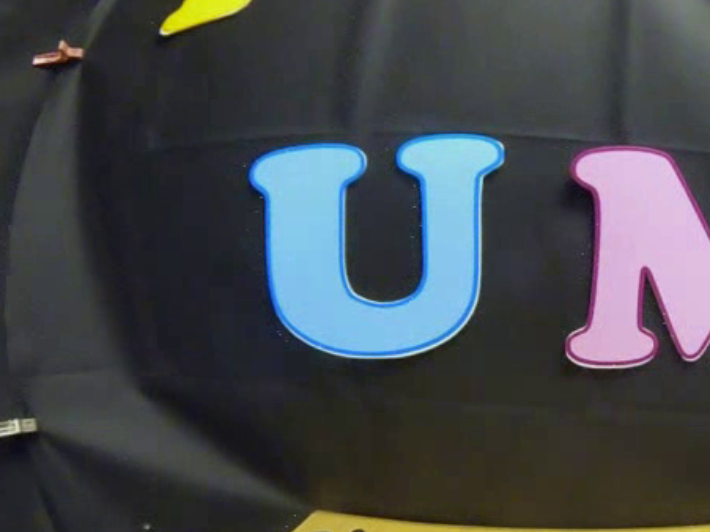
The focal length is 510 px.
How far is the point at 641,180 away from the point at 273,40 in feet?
1.933

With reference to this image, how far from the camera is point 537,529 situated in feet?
2.078

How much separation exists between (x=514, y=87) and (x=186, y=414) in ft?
2.380

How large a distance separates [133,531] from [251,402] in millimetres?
351

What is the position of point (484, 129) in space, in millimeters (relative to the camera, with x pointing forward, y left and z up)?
(611, -151, 200)

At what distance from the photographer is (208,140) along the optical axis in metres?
0.747

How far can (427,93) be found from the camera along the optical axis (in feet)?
2.093

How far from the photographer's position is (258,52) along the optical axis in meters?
0.728

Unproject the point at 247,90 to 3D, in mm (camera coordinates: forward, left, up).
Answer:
(729, 183, 303)

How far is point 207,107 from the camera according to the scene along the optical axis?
0.752 metres

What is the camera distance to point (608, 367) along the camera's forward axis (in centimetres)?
55.8

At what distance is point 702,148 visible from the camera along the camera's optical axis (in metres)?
0.508

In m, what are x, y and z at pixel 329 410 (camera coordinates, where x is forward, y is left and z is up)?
(0.704, 0.044, -0.229)

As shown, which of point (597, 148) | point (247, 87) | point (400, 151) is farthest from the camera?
point (247, 87)

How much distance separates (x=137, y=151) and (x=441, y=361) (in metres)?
0.636

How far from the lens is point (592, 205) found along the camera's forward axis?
56.4 centimetres

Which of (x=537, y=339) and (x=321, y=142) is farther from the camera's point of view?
(x=321, y=142)

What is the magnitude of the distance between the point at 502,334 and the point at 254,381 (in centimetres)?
37.5

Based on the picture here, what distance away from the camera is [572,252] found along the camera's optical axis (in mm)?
574

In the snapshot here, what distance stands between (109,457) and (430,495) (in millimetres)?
537

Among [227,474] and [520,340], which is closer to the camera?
[520,340]

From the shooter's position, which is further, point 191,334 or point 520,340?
point 191,334

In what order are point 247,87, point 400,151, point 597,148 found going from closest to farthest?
point 597,148 < point 400,151 < point 247,87
